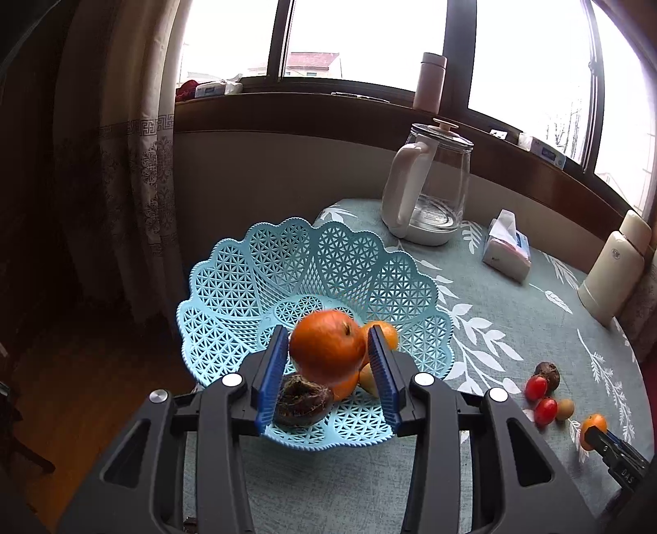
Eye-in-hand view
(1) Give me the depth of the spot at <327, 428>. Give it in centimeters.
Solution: 14.1 centimeters
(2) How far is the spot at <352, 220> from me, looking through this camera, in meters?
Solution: 0.422 meters
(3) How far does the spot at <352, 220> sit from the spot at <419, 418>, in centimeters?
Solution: 38.1 centimeters
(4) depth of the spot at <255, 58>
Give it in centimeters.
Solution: 57.7 centimeters
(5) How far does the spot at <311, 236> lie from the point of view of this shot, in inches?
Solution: 10.6 inches
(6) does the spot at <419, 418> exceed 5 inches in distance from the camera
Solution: No
